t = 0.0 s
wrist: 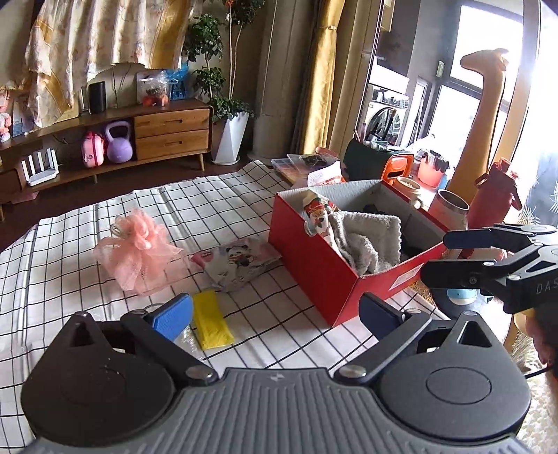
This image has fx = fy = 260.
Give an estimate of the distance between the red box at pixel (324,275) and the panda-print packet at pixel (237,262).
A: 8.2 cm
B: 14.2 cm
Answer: B
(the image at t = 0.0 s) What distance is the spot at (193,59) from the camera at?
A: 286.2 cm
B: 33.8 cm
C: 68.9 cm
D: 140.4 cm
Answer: D
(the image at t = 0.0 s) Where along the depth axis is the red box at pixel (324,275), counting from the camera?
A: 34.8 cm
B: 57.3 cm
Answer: A
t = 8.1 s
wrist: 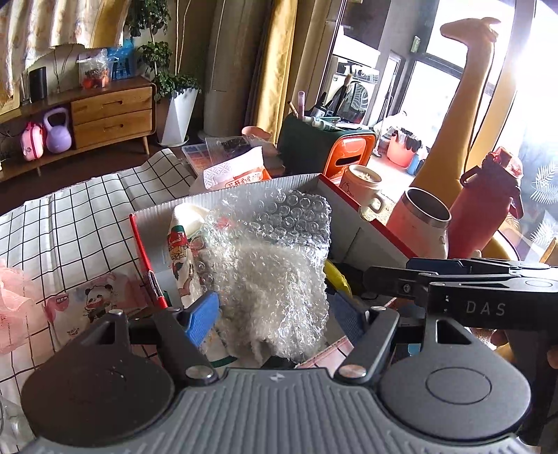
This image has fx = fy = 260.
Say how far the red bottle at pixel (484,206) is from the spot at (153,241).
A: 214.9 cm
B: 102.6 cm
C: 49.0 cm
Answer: C
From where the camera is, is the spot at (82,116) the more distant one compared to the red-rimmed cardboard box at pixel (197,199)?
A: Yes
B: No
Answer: A
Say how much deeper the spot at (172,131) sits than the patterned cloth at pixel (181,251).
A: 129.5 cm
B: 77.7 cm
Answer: A
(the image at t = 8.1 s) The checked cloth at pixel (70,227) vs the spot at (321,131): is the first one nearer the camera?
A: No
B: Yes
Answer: B
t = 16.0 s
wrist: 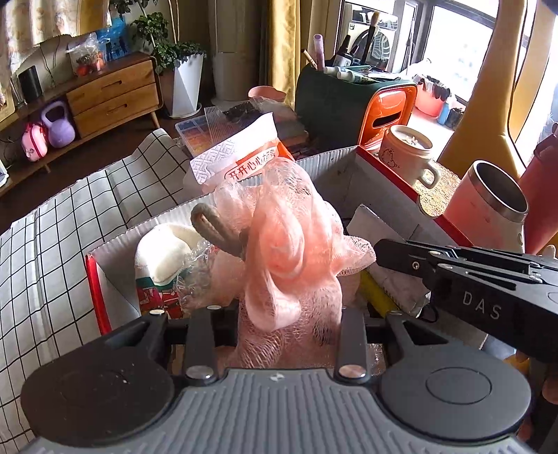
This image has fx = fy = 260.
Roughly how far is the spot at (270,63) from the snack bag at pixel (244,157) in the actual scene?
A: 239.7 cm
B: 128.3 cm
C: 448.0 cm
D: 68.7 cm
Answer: B
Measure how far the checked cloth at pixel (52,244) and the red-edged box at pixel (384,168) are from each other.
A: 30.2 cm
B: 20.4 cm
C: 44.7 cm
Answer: C
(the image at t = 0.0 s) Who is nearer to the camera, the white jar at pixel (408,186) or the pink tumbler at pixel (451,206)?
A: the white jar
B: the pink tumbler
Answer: B
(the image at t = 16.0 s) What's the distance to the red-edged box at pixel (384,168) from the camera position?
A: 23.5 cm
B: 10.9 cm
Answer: A
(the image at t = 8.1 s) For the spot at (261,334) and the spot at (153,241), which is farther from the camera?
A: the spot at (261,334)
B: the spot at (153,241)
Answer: B
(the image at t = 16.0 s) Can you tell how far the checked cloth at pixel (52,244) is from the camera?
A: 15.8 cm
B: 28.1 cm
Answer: B
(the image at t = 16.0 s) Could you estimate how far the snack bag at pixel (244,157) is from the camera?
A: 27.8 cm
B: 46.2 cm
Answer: A
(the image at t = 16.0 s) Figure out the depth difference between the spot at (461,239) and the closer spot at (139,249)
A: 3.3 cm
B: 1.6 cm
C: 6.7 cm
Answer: A
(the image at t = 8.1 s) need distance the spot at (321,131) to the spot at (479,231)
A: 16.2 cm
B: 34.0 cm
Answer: B
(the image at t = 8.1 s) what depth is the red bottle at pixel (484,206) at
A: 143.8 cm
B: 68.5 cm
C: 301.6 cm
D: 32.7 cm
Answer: D
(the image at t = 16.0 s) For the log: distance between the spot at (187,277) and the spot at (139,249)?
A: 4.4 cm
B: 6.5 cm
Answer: A
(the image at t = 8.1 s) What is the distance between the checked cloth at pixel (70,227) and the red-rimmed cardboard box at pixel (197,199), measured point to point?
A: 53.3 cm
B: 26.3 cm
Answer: B
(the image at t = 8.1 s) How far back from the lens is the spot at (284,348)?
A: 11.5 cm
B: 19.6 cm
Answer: B
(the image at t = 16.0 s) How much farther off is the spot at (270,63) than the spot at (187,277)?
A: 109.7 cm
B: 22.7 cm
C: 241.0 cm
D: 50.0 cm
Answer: A
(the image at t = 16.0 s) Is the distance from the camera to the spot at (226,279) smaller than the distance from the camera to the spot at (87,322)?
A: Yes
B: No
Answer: A
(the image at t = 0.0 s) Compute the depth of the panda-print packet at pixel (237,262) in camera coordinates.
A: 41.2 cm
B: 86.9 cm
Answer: A
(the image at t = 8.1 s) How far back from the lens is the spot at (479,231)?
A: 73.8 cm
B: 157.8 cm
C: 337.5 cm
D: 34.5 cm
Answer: D
